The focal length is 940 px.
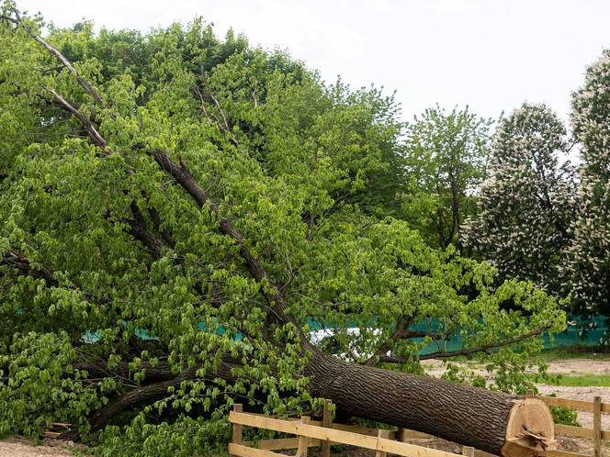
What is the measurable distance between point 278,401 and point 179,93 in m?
6.77

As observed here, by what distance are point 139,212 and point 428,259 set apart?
407 cm

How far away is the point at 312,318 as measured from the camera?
11899 millimetres

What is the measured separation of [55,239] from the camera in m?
11.6

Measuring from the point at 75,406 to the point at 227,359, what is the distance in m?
1.82

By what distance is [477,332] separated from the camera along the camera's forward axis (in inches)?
500

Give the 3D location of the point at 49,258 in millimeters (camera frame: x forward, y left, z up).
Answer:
(11528, 3076, -364)

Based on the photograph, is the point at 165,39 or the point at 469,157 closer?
the point at 165,39

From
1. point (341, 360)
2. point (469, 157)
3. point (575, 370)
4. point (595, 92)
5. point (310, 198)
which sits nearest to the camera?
point (341, 360)

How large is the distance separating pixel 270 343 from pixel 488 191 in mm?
26775

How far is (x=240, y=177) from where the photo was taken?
39.7 ft

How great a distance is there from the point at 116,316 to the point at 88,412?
1.18 meters

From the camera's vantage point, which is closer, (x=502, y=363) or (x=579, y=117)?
(x=502, y=363)

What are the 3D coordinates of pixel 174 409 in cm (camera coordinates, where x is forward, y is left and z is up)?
(1222, 169, -235)

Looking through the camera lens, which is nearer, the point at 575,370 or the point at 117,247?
the point at 117,247

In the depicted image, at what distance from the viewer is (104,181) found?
11384 millimetres

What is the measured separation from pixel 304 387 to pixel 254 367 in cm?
63

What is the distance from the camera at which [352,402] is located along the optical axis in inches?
425

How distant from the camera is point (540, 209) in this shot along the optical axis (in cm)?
3611

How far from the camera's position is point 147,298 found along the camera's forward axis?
36.6ft

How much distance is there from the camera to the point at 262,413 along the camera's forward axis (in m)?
11.5

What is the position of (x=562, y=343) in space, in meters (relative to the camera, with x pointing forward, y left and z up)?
(36.12, -10.04, -4.49)

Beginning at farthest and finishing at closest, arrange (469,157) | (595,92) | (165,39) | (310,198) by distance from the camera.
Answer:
1. (469,157)
2. (595,92)
3. (165,39)
4. (310,198)
